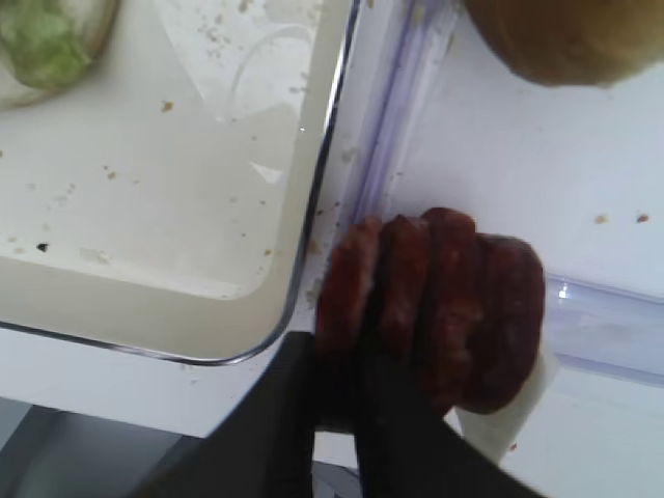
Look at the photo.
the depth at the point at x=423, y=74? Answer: 15.2 centimetres.
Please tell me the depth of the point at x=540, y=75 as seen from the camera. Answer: 9.3 centimetres.
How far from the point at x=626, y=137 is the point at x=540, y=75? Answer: 8.3 centimetres.
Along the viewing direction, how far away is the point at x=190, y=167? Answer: 16.5 centimetres.
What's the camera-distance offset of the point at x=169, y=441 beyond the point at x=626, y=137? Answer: 26.3 centimetres.
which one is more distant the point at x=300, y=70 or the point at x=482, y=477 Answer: The point at x=300, y=70.
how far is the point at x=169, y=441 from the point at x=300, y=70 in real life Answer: 37.0 centimetres.
